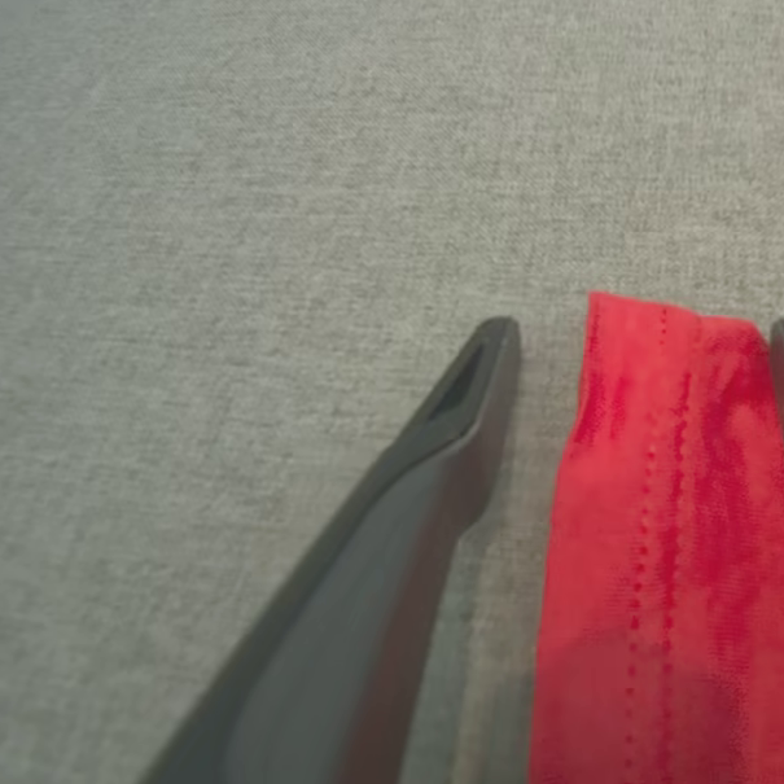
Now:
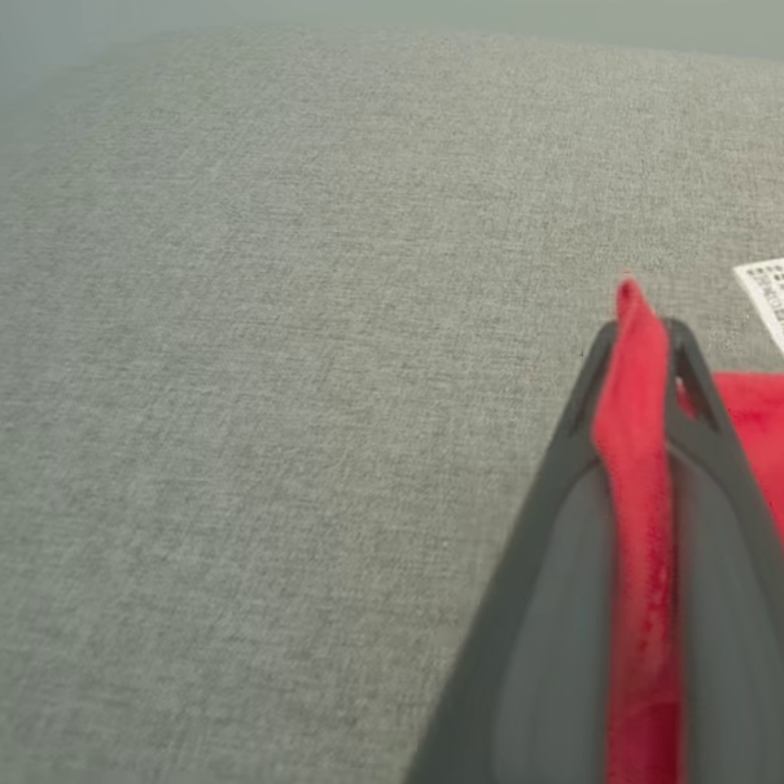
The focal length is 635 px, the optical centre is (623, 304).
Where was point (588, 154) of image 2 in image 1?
[622, 27]
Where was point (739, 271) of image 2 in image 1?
out of view
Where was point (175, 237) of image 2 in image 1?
[34, 201]
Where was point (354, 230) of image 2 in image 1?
[273, 174]
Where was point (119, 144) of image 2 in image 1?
out of view
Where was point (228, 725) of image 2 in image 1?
out of view
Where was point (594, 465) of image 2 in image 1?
moved
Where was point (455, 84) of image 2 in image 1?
out of view
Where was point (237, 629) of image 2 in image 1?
out of view
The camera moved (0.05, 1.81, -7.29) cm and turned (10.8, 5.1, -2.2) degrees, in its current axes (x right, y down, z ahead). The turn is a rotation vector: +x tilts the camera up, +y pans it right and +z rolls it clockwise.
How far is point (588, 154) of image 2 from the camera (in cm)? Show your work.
Same point in image 1: (622, 27)
Lens distortion: small
Corrected for the turn = (622, 27) rotated by (-10.8, -5.1, 2.2) degrees = (575, 159)
Shift in x = 575 - 588 = -13 px
Pixels from centre = 575 - 623 = -48 px
Depth = (focal length * move right - pixels from centre * move ahead) / shift = (635 * 0.05 - (-48) * (-7.29)) / (-13) = (31.75 - 349.92) / (-13) = -318.17 / (-13) = 24.5 cm
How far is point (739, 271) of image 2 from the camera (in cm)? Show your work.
Same point in image 1: out of view, so can't triangulate
Estimated depth ≈ 19.9 cm
